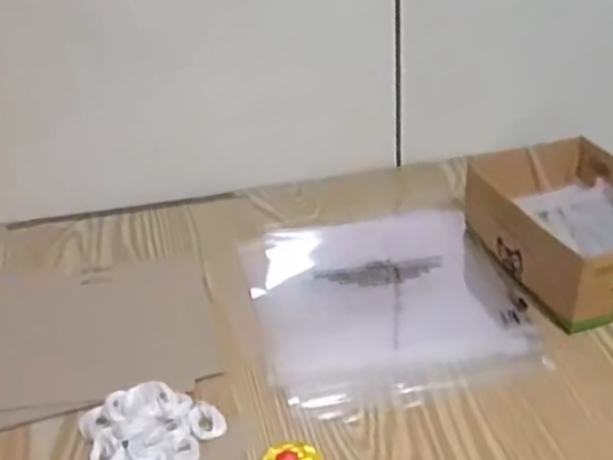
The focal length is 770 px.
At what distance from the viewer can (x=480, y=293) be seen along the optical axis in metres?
0.66

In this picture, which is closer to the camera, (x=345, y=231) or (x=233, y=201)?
(x=345, y=231)

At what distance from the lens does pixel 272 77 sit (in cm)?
81.9

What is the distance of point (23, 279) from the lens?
0.70 metres

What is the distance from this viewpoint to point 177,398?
54.2 centimetres

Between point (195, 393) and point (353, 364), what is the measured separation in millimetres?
120

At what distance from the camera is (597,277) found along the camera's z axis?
22.91 inches

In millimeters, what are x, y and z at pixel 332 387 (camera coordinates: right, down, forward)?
(19, 115, 565)

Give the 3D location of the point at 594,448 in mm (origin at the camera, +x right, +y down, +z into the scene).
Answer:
(189, 143, 506)

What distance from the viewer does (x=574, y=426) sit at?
0.52 metres

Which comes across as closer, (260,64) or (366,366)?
(366,366)

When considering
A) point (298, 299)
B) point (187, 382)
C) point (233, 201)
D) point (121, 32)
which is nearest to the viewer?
point (187, 382)

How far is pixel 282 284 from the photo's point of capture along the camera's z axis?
0.68m

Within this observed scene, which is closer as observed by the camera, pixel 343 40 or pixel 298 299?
pixel 298 299

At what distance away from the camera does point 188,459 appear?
512mm

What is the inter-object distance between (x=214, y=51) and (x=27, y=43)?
0.18 meters

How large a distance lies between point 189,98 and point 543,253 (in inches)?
15.44

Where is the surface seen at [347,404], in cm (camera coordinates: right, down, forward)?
(2.9, 12.4, 55.1)

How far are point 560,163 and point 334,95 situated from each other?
0.25 meters

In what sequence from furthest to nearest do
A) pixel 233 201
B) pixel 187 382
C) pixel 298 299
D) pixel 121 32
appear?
1. pixel 233 201
2. pixel 121 32
3. pixel 298 299
4. pixel 187 382

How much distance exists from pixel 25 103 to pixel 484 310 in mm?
475

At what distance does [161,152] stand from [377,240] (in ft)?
0.84

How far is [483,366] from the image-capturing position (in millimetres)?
576
